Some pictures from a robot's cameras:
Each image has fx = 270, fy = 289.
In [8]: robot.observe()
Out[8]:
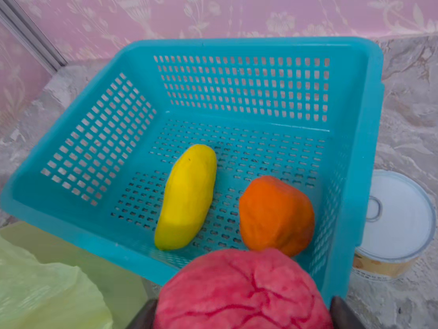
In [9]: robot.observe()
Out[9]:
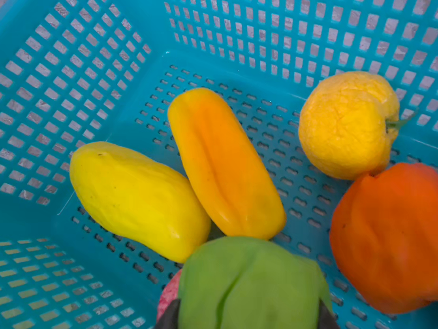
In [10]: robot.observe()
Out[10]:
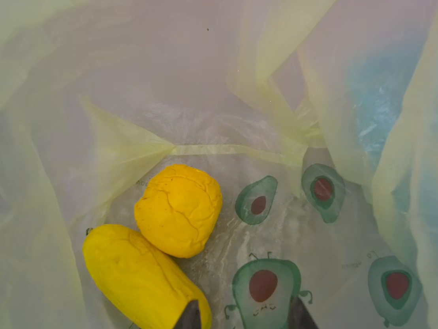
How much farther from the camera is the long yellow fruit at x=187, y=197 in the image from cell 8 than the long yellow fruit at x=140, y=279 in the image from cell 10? 3.6 inches
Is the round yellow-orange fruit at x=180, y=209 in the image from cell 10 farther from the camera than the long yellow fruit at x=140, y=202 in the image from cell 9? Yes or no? yes
